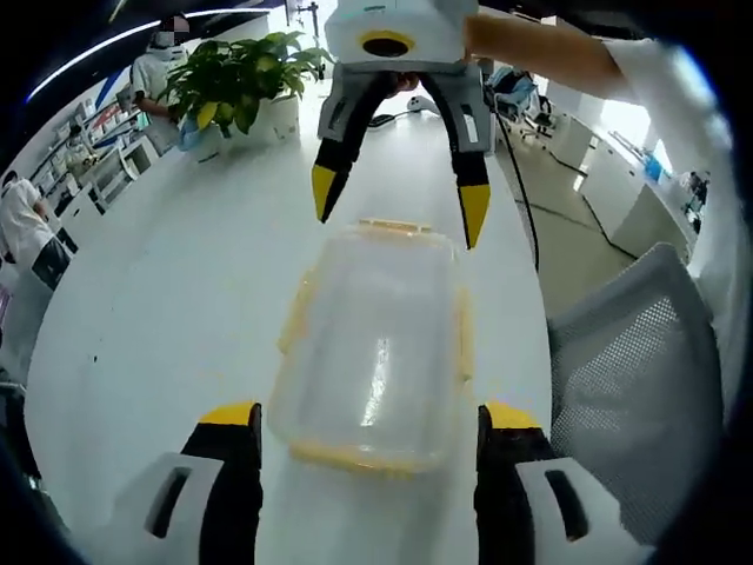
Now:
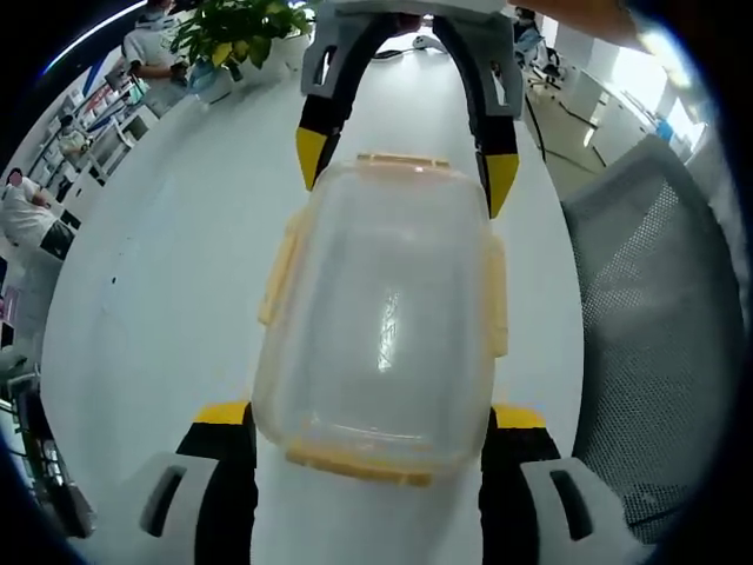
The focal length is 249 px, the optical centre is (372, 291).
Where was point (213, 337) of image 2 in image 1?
hidden
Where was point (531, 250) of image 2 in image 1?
[505, 396]
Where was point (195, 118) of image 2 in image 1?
[185, 174]
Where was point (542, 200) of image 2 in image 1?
[528, 326]
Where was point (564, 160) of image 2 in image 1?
[554, 215]
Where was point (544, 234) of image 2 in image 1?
[523, 373]
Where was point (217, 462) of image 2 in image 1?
on the gripper
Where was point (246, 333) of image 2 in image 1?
hidden
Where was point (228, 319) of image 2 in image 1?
hidden
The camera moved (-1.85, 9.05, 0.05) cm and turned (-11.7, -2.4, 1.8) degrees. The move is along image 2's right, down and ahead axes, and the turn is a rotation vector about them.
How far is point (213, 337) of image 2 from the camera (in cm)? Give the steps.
Same point in image 1: hidden, so can't triangulate
Depth ≈ 18.3 cm
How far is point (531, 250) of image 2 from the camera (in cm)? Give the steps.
Same point in image 1: (505, 396)
Lens distortion: too large to triangulate
Depth ≈ 19.7 cm
